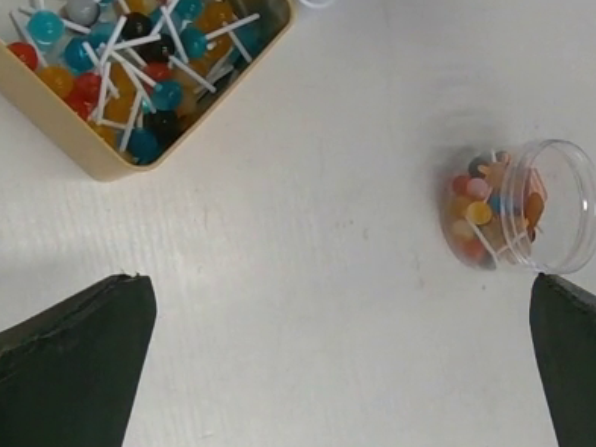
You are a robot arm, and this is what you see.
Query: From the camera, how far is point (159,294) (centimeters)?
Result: 31.9 centimeters.
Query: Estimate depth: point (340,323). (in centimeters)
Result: 37.2 centimeters.
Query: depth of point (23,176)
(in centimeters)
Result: 29.0 centimeters.
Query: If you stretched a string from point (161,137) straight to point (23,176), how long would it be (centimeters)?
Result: 6.1 centimeters.
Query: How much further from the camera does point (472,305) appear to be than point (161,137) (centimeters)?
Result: 11.5 centimeters.
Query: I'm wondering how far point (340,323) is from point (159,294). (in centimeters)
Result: 10.6 centimeters.
